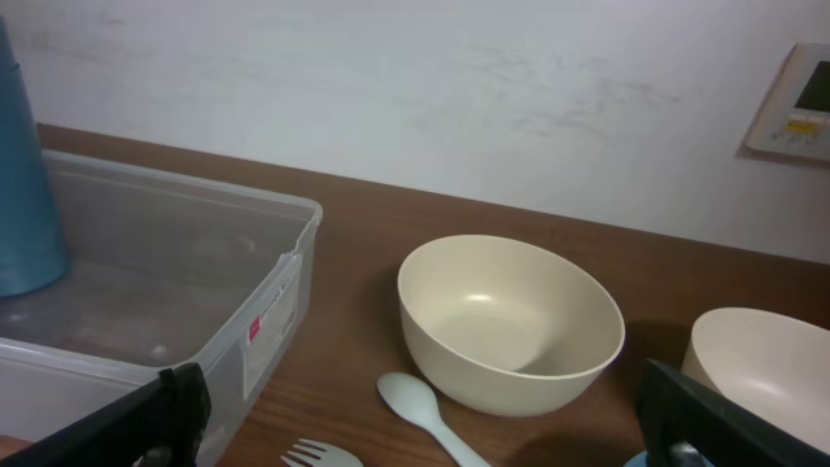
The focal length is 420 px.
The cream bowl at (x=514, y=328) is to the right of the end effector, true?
yes
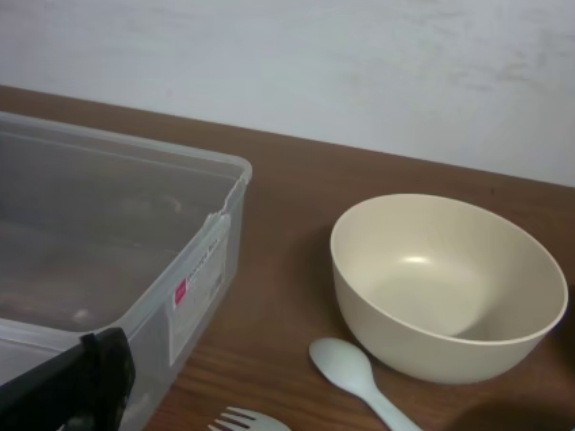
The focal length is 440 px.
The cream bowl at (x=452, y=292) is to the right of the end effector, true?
yes
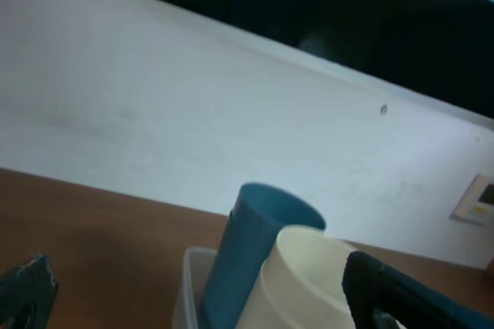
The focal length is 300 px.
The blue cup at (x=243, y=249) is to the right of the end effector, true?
yes
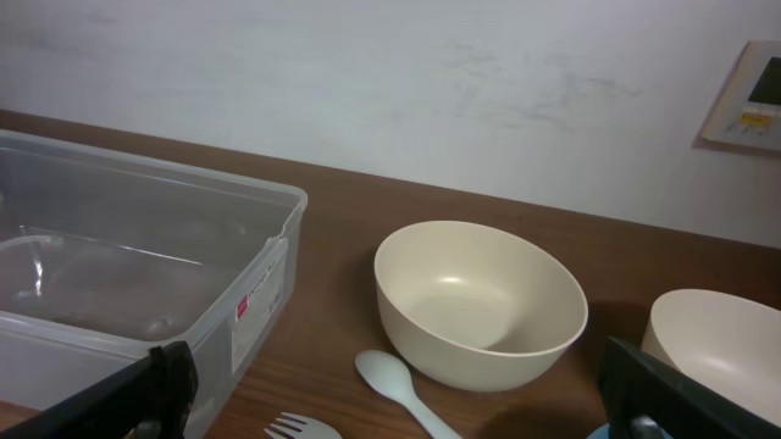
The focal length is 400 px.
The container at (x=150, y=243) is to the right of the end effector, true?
no
